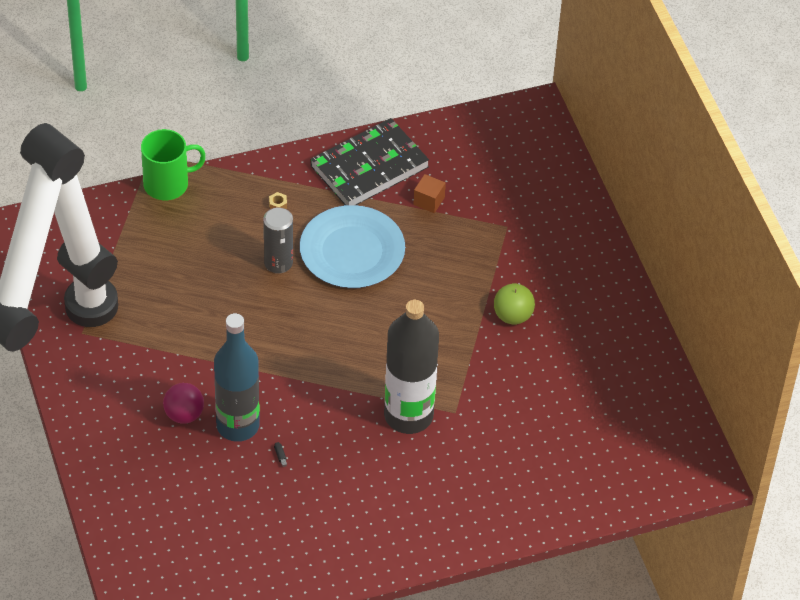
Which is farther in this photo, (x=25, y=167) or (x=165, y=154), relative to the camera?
(x=25, y=167)

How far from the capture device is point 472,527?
185.82 inches

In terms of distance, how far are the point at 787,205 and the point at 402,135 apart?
1240mm

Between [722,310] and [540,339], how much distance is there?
0.400 metres

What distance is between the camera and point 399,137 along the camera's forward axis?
17.144 ft

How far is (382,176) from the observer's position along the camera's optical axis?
5165 millimetres

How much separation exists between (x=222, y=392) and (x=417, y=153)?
739mm

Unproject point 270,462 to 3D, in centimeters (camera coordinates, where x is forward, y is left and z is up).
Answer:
(478.9, 22.6, -28.3)

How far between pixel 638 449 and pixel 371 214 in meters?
0.697

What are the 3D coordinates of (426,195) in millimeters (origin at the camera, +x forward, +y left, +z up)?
(5114, -49, 195)

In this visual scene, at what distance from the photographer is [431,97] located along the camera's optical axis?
20.611ft

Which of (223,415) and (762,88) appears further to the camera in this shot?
(762,88)

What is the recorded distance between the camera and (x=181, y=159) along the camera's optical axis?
5076mm

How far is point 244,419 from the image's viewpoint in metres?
4.765

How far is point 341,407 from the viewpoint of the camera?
4.865 meters

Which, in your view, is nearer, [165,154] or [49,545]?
[165,154]

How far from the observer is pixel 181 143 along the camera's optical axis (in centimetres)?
511.2
